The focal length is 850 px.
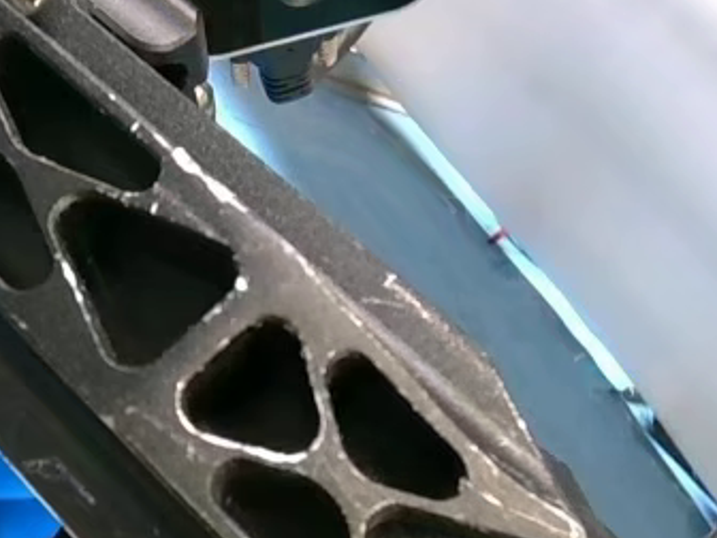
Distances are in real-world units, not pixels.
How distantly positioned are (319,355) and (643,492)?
54.9cm

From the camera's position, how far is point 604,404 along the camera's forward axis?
61.9 centimetres

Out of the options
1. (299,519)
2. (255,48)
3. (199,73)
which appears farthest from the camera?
(255,48)

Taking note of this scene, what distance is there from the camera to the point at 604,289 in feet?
2.122

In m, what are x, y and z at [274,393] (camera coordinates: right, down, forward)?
(-0.006, 0.009, 0.060)

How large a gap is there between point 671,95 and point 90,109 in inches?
23.54

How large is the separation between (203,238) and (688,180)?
591 millimetres

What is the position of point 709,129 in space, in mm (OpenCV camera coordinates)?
(224, -88, 593)

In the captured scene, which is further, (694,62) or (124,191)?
(694,62)

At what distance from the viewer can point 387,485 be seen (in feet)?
0.204

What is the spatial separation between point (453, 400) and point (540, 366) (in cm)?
53.8

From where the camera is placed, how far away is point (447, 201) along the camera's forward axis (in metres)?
0.699

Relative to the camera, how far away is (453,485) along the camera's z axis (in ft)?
0.201

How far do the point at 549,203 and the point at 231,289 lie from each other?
63.0 centimetres

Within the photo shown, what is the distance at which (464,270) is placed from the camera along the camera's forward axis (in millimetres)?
618

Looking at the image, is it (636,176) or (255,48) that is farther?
(636,176)

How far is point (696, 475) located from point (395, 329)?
23.67 inches

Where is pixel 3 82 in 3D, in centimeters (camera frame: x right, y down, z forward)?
(-2.8, -1.5, 6.4)

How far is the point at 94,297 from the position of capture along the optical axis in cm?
6.1

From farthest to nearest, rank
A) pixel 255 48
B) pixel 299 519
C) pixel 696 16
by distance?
pixel 696 16 → pixel 255 48 → pixel 299 519

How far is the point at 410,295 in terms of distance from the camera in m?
0.063

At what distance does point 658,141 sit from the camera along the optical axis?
2.013 ft

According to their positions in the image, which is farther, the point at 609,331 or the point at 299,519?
the point at 609,331
